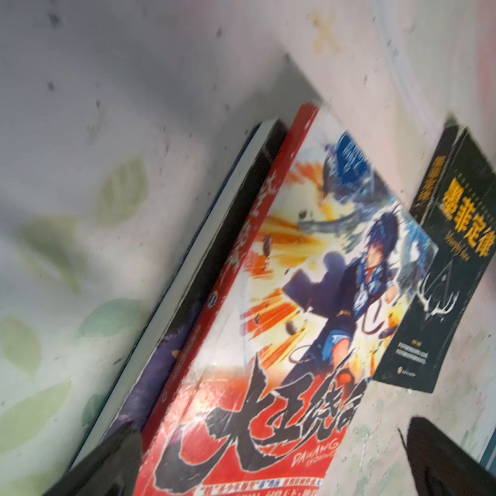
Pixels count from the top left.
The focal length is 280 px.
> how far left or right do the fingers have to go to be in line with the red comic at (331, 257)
right: 3.5 centimetres
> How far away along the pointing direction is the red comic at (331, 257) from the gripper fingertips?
about 8.1 centimetres
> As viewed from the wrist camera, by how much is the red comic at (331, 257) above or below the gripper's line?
up: 2.4 centimetres
